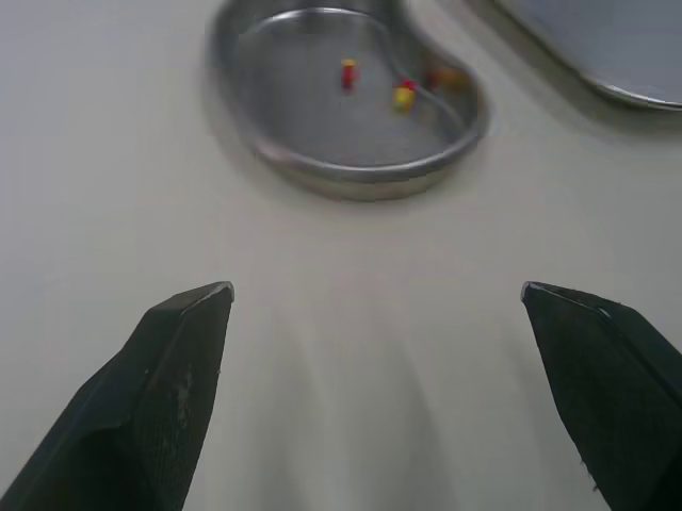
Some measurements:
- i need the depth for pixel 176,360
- 2.6 in
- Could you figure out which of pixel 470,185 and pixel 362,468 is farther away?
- Pixel 470,185
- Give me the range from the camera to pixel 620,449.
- 2.7 in
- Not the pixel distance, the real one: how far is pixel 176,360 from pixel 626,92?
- 8.4 in
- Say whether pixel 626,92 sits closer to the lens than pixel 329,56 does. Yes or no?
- Yes
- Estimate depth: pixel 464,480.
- 4.9 in
